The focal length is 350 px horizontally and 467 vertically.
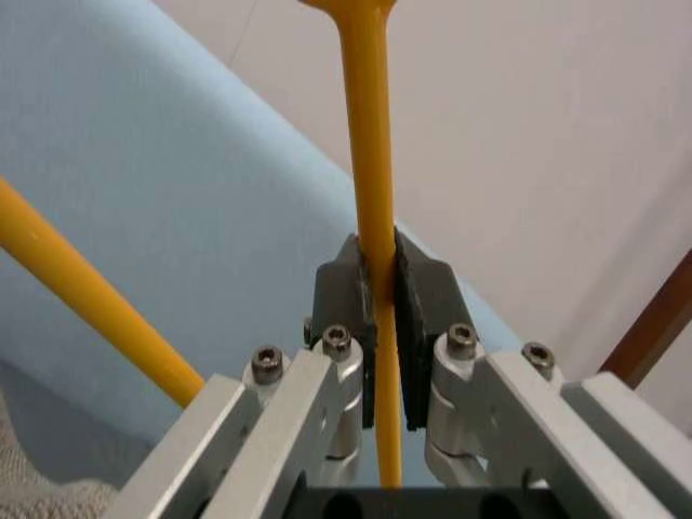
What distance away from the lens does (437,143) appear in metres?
0.574

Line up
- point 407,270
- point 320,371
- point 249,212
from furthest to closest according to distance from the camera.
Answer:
1. point 249,212
2. point 407,270
3. point 320,371

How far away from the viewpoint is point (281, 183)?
1.465 ft

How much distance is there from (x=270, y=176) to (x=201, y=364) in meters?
0.209

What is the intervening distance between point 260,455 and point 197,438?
1.3cm

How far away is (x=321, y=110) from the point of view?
0.562 m

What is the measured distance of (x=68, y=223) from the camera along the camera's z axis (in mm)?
428

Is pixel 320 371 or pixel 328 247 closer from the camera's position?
pixel 320 371

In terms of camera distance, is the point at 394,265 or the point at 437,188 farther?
the point at 437,188

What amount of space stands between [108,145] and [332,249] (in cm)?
29.0

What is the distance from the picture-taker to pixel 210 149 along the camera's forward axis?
43.3 cm

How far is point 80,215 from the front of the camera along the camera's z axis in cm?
42.8

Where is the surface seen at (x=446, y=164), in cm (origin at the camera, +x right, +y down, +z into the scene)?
(17.1, -12.0, 58.3)

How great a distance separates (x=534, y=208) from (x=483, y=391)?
0.610 metres

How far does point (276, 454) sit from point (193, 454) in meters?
0.015

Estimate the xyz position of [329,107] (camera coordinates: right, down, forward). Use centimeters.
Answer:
(-2.2, -18.4, 56.1)

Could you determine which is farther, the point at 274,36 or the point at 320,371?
the point at 274,36

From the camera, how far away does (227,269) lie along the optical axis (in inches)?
17.83

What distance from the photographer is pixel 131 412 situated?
446 millimetres

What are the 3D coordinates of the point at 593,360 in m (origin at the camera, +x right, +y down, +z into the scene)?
(0.484, 0.144, 0.673)

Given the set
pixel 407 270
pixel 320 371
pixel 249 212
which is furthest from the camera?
pixel 249 212

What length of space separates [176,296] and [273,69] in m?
0.295

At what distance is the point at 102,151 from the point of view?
42.3cm
